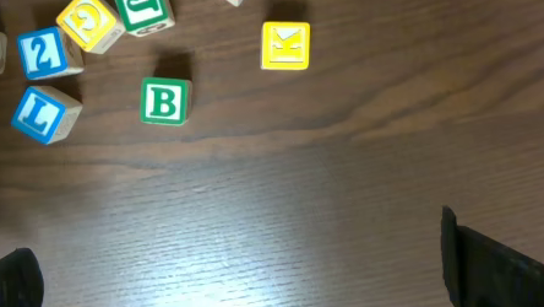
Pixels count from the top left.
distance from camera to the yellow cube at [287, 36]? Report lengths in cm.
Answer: 26.0 centimetres
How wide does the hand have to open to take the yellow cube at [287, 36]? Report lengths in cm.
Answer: 3.0 centimetres
